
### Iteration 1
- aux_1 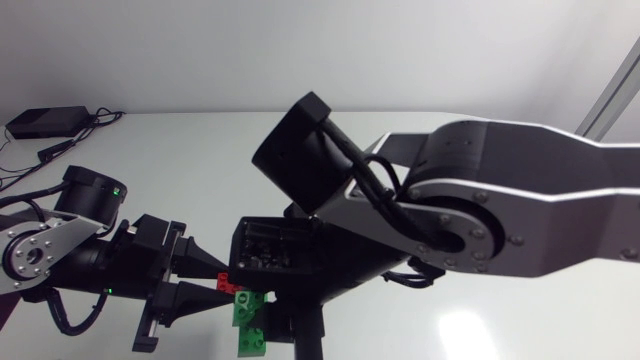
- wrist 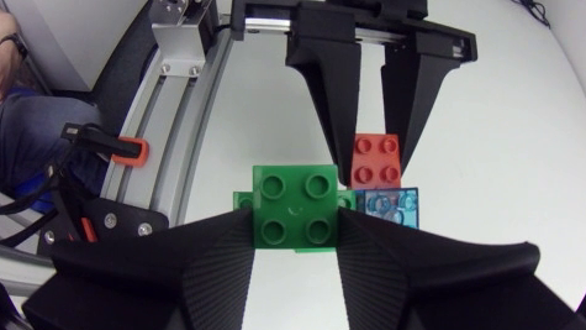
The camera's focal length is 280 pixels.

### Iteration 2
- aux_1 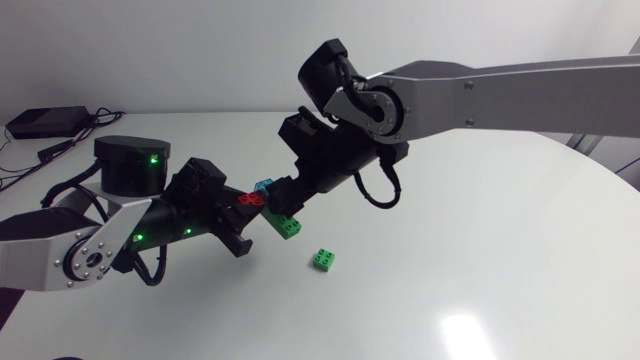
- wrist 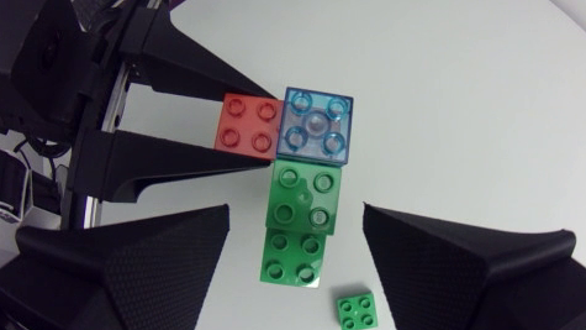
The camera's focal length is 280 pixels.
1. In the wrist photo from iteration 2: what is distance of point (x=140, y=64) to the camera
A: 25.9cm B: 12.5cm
B: 12.5cm
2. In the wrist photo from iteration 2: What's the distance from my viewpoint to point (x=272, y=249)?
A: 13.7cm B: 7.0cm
A: 13.7cm
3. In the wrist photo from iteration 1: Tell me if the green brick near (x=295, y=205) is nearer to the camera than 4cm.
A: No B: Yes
A: No
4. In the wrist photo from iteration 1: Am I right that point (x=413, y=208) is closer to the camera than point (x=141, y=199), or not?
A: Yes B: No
A: Yes
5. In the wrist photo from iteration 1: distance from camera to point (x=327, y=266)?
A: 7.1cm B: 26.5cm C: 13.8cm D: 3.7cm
B: 26.5cm
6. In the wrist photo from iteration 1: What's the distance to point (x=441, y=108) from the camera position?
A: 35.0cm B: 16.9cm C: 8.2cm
A: 35.0cm
